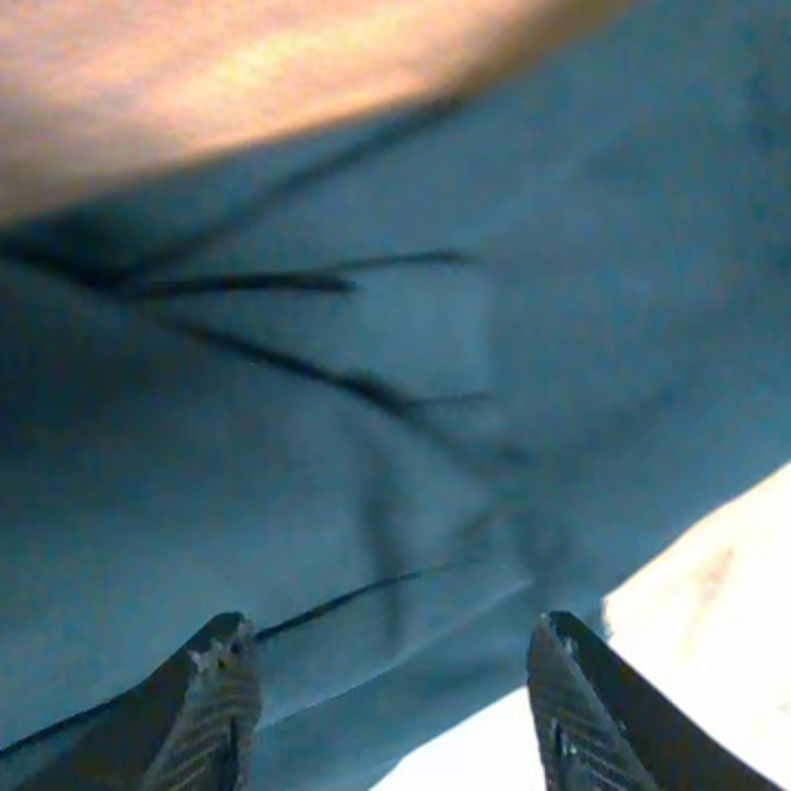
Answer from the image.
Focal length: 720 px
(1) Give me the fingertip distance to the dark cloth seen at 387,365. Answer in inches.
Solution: 5.3
